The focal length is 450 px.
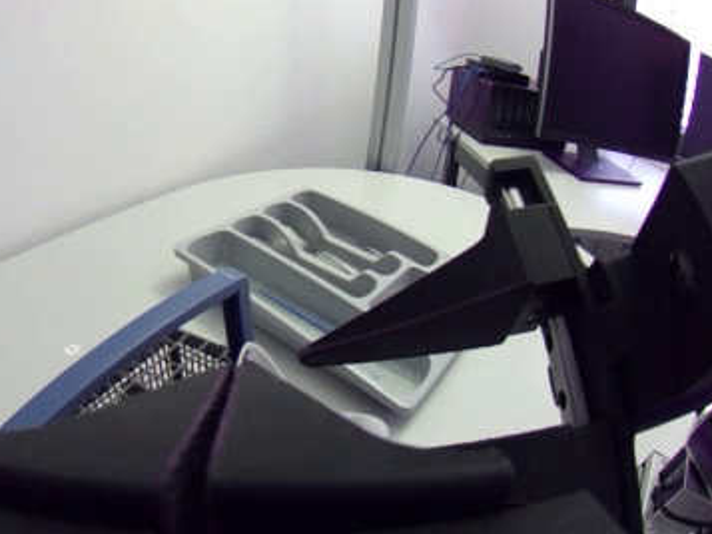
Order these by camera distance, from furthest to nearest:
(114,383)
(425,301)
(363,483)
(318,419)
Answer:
(114,383) > (425,301) > (318,419) > (363,483)

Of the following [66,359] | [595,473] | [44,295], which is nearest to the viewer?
[595,473]

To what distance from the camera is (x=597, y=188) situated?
3.928 feet

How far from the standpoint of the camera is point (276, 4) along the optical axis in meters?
0.85

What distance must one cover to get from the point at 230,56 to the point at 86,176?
380mm

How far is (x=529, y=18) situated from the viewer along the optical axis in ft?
5.66

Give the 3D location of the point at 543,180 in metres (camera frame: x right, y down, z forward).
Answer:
(0.074, -0.032, 0.162)

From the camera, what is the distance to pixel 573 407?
133 mm

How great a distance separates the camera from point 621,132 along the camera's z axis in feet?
3.86

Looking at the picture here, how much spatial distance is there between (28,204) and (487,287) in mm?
710

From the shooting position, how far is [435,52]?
1.58 metres

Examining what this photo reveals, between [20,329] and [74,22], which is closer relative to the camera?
[20,329]

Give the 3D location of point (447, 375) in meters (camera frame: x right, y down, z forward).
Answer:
(0.112, 0.126, 0.518)

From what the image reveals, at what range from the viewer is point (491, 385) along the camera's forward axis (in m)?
0.51

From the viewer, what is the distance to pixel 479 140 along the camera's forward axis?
1.33 m

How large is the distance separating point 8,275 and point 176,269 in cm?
26.3

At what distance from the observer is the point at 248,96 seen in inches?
35.53

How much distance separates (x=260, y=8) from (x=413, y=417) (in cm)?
82.5

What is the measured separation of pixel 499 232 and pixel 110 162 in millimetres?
734

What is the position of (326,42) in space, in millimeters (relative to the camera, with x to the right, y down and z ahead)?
(-54, -568, 1050)

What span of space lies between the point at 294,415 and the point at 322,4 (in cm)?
112.3

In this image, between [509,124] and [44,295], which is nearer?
[44,295]
